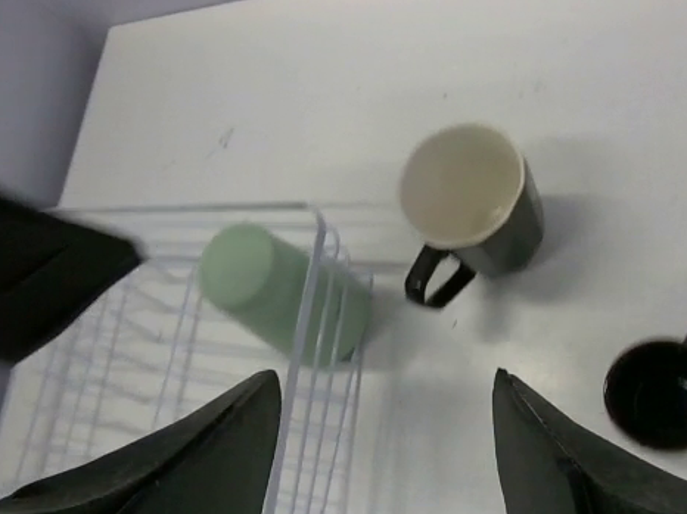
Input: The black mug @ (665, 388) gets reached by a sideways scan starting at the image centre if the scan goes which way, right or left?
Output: right
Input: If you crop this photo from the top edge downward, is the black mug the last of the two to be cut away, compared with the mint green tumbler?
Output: yes
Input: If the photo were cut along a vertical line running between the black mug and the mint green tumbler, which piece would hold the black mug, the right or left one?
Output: right
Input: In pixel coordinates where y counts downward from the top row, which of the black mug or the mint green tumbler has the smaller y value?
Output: the mint green tumbler
